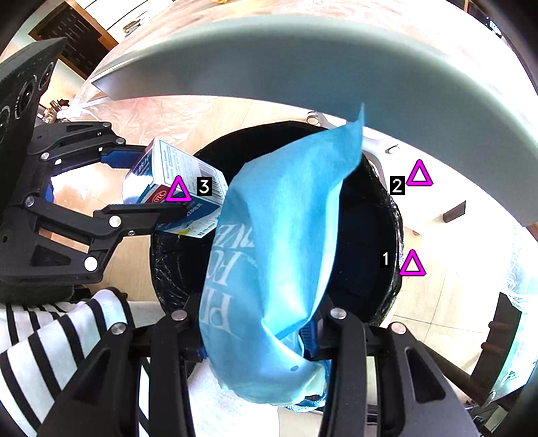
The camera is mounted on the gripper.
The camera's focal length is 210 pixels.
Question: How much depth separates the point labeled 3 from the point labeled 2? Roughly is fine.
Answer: about 637 mm

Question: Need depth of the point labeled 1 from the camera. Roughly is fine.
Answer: about 334 mm

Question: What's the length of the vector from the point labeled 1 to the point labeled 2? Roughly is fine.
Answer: about 714 mm

